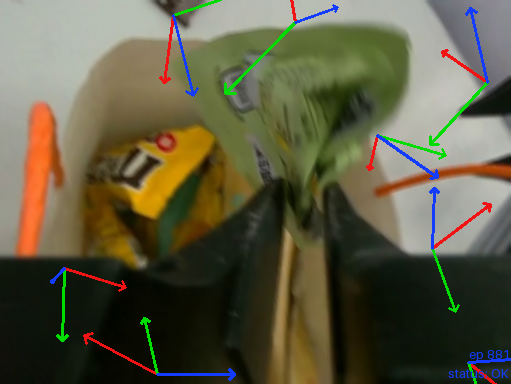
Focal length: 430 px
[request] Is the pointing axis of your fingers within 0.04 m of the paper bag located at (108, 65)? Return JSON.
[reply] {"answer": false}
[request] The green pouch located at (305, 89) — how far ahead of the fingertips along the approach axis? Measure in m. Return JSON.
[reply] {"answer_m": 0.008}
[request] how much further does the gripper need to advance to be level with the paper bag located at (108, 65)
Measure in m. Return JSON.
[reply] {"answer_m": 0.060}
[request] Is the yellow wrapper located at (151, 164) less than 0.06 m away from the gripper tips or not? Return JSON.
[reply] {"answer": false}
